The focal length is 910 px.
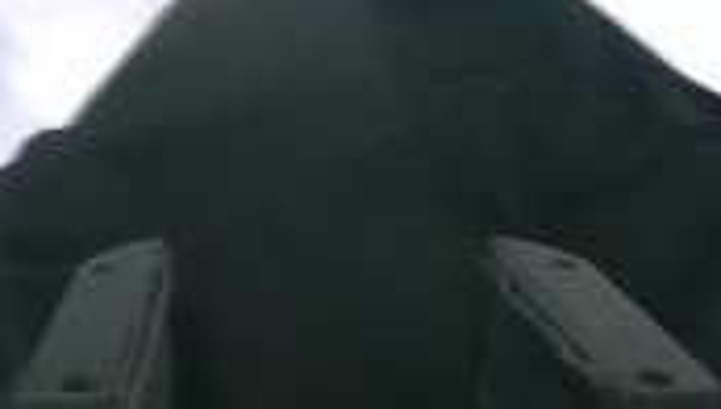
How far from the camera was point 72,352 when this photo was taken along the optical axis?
0.251 ft

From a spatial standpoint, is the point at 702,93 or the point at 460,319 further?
the point at 702,93

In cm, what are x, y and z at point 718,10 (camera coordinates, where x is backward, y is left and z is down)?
(-23.0, -8.4, -4.6)

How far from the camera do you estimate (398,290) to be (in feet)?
0.564

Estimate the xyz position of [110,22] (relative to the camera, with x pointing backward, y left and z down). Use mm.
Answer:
(-228, 64, -46)

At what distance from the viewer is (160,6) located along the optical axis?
232 mm

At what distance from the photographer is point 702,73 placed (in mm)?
217

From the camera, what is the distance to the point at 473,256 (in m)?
0.178

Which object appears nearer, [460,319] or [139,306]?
[139,306]

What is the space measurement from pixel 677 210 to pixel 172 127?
0.104 metres

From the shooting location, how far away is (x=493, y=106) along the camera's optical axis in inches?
7.88

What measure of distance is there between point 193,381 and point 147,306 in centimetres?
7.4

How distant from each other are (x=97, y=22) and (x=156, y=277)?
15.0cm

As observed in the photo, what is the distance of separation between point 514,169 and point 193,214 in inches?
2.61

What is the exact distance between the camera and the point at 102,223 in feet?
0.594

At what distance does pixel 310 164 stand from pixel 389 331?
0.043 metres

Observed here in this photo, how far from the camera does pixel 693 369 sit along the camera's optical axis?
0.077 m

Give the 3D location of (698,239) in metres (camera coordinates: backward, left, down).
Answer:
(-0.183, -0.064, 0.007)

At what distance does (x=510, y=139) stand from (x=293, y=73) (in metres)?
0.050

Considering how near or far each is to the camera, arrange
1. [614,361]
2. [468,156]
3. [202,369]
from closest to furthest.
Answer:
[614,361] < [202,369] < [468,156]

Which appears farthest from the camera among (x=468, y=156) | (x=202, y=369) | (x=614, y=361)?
(x=468, y=156)

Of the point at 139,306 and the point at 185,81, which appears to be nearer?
the point at 139,306

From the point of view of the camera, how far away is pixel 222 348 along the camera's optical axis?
164 mm
